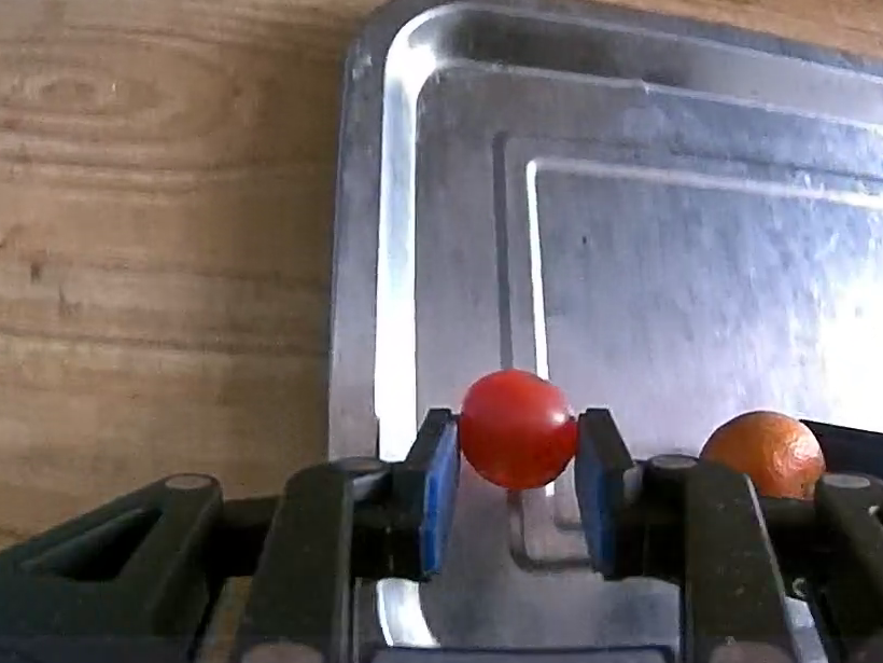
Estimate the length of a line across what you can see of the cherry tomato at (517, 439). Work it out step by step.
Physical span ≈ 2.2 cm
Endpoints: (517, 371), (517, 488)
Span in the image = 488 - 371 = 117 px
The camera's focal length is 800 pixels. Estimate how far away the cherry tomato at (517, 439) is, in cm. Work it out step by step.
Depth = focal length × physical span / span in the image = 800 × 2.2 / 117 = 15.0 cm
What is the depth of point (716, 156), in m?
0.248
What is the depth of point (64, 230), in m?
0.182
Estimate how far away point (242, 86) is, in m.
0.215
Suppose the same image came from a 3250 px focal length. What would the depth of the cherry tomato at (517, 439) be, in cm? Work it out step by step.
Depth = focal length × physical span / span in the image = 3250 × 2.2 / 117 = 61.1 cm
